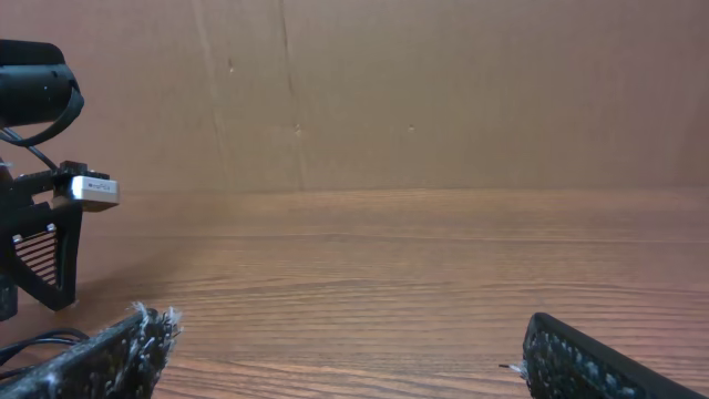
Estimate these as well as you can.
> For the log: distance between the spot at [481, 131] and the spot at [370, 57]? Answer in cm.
Approximately 21.4 cm
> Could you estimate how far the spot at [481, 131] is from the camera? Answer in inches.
Approximately 22.9 in
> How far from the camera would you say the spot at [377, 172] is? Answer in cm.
Approximately 63.4 cm
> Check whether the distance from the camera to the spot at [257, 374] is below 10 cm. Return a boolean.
False
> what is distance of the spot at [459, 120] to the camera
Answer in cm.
Approximately 57.9 cm
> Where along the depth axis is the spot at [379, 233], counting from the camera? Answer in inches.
Approximately 19.9 in
